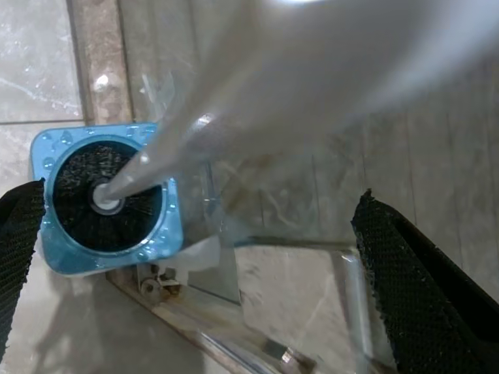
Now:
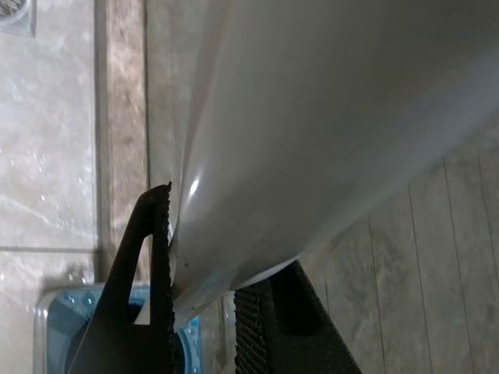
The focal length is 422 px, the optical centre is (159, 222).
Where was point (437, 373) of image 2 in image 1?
[421, 216]
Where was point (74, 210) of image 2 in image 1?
[55, 81]
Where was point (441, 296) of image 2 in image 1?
[428, 143]
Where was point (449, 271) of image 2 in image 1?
[437, 117]
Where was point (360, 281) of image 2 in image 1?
[345, 133]
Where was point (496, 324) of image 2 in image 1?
[482, 167]
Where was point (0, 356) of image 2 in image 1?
hidden
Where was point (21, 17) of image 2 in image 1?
out of view
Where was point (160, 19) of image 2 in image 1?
out of view
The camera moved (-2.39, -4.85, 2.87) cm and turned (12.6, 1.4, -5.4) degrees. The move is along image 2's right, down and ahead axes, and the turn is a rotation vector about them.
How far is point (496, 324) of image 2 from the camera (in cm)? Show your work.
In image 1: (482, 167)
Lens distortion: too large to triangulate
Depth ≈ 61.5 cm
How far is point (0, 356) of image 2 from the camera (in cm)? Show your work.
In image 1: hidden, so can't triangulate
Depth ≈ 39.9 cm
